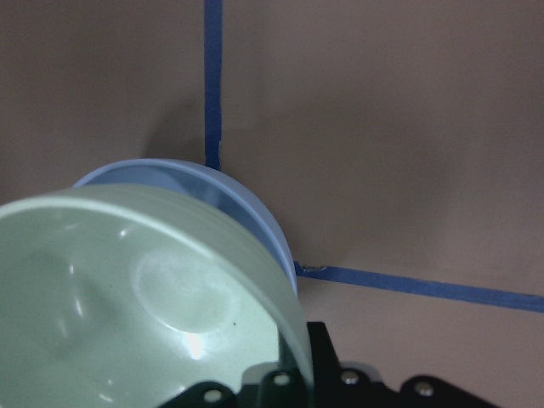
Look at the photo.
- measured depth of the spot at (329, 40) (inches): 8
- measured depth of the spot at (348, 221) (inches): 9
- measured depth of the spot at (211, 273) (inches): 7
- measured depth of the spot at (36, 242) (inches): 6
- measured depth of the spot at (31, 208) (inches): 5
